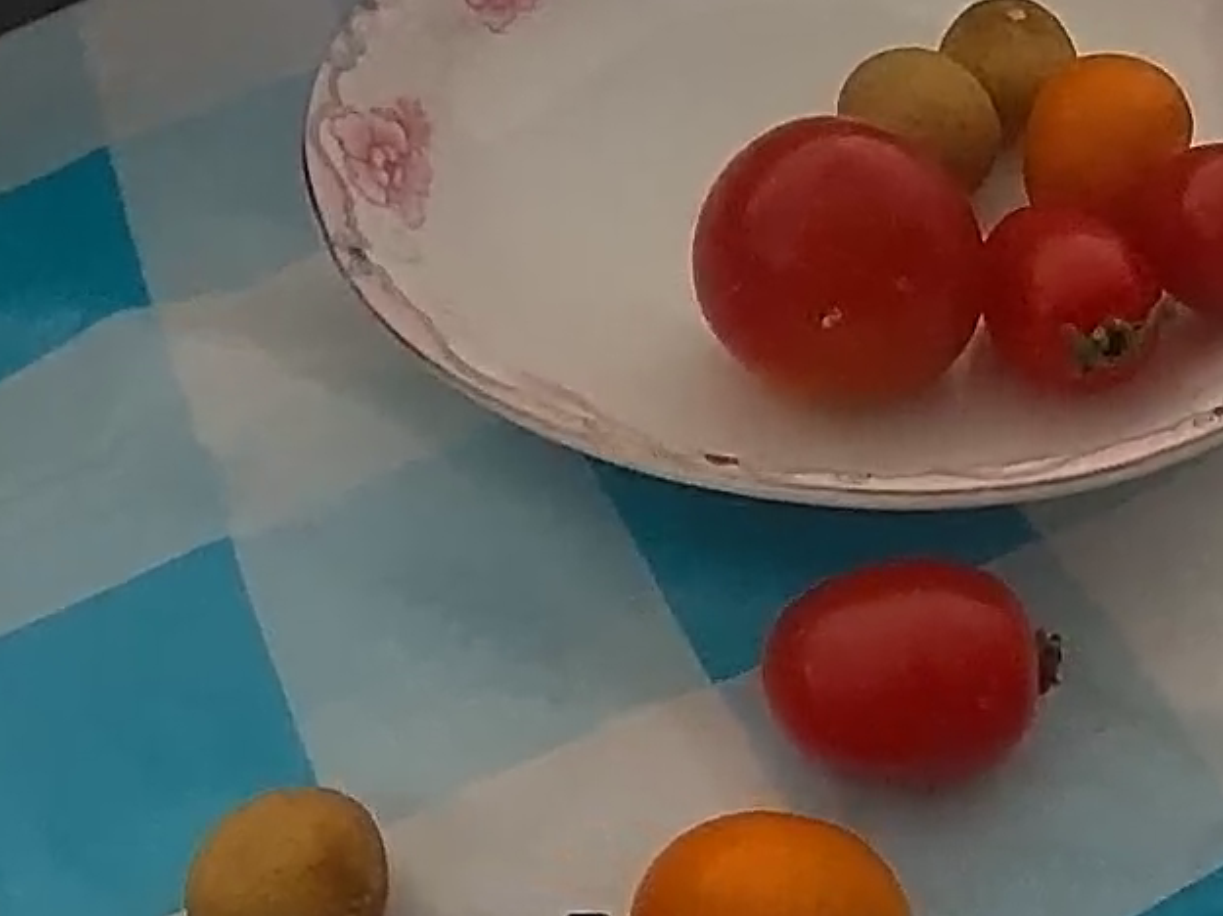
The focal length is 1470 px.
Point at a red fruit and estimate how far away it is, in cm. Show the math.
Pixel: (834, 257)
Edge pixels: (714, 181), (961, 350)
Apparent span = sqrt((961 - 714)^2 + (350 - 181)^2) = 299 px
Actual span: about 4.3 cm
Depth = focal length * actual span / apparent span = 1470 * 4.3 / 299 = 21.1 cm
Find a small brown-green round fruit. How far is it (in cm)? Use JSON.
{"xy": [290, 885], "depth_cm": 16.7}
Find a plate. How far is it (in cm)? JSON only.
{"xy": [541, 89], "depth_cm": 26.0}
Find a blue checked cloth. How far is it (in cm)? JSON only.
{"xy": [83, 531], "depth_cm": 21.8}
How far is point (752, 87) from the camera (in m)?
0.264
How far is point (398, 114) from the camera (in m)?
0.238
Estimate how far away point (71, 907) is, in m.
0.184
